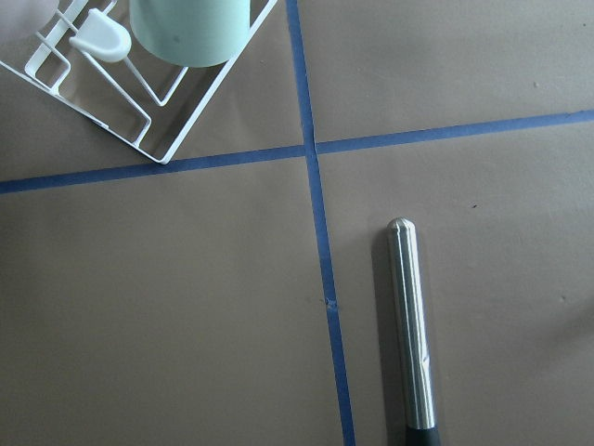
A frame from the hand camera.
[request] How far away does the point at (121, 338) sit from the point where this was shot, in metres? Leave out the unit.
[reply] 0.353
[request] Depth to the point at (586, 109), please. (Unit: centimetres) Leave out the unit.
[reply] 38.0
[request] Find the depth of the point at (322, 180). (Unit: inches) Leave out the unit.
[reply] 14.3
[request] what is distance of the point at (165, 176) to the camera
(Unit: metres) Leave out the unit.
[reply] 0.355
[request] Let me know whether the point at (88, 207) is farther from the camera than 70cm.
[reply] Nope.
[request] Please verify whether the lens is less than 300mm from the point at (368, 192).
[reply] Nope.
